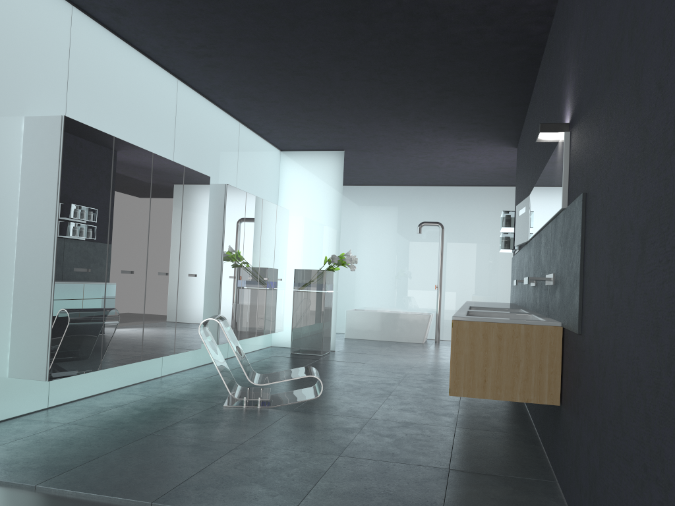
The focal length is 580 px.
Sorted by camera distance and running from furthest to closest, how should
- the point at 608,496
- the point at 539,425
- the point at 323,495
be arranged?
1. the point at 539,425
2. the point at 323,495
3. the point at 608,496

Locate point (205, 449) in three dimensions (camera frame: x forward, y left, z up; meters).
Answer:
(4.35, 0.98, -1.37)

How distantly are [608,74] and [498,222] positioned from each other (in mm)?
11448

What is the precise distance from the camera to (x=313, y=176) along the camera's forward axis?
11121 millimetres

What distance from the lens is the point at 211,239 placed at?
8.06 meters

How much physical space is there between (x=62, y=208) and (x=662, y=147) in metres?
4.50

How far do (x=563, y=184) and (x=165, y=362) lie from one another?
534cm

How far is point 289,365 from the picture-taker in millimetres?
8795

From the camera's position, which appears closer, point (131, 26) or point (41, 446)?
point (41, 446)

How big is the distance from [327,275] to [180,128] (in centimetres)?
386

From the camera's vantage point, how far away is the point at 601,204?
288cm

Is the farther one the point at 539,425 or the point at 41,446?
the point at 539,425

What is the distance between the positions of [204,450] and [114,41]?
14.3ft

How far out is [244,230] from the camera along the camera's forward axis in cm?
871

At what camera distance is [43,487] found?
3443 millimetres

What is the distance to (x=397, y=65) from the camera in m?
6.66

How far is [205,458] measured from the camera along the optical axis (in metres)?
4.13

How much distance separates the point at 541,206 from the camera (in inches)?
211

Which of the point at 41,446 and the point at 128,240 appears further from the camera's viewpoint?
the point at 128,240

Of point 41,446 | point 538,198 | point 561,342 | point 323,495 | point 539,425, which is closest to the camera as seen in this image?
point 323,495

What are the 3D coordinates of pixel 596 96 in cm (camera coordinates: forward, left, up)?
(311, -138, 90)

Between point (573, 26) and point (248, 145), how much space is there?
21.2 ft

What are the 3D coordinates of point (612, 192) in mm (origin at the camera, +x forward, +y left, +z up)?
(2647, -1247, 331)
